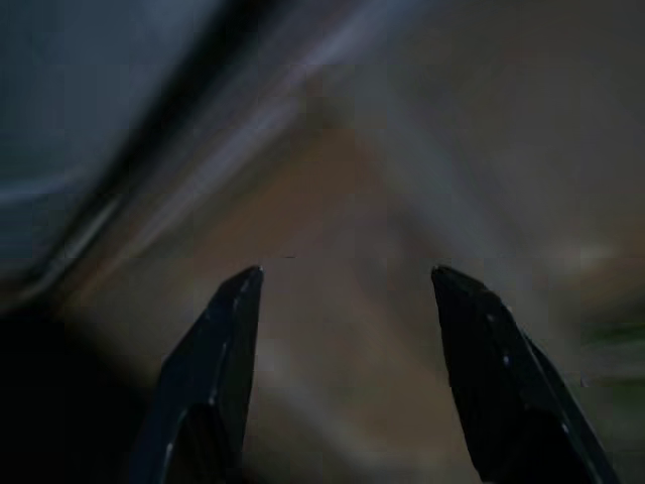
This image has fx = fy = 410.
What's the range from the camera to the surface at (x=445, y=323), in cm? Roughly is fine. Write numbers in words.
Ten centimetres.
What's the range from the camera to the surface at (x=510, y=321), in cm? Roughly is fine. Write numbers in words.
Eight centimetres.
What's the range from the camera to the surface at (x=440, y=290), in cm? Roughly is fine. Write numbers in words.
Ten centimetres.
